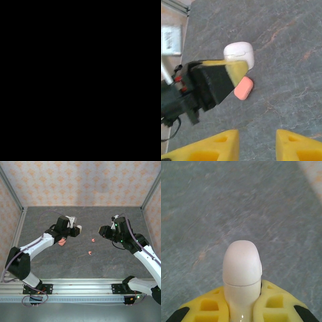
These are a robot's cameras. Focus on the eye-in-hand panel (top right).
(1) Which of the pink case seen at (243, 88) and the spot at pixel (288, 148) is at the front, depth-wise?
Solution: The spot at pixel (288, 148) is closest.
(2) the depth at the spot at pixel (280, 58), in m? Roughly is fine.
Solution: 0.45 metres from the camera.
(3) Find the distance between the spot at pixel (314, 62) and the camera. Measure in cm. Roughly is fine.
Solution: Close to 39 centimetres.
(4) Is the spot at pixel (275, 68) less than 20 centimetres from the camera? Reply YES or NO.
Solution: NO
